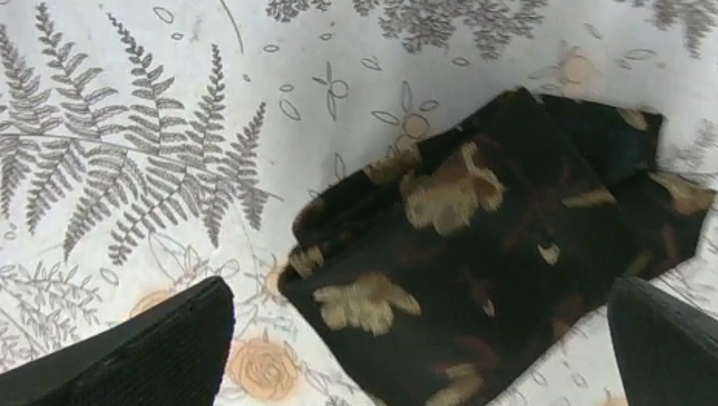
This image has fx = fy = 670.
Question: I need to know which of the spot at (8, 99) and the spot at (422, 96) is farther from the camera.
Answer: spot at (8, 99)

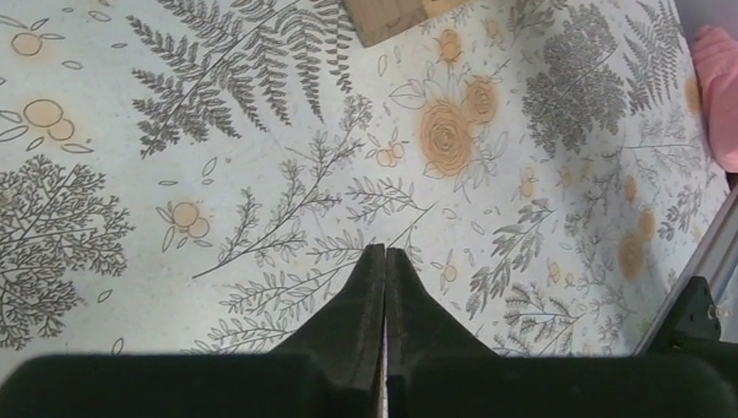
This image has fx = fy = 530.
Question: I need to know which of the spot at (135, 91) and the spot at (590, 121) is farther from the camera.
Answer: spot at (590, 121)

